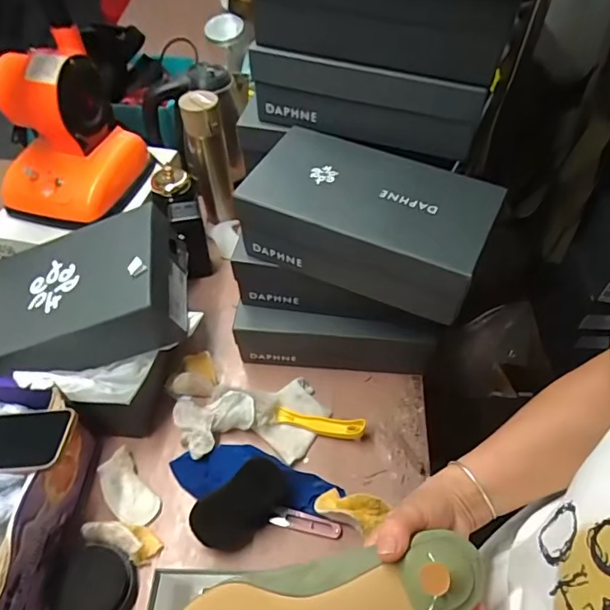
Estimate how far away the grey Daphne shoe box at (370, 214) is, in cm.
62.5
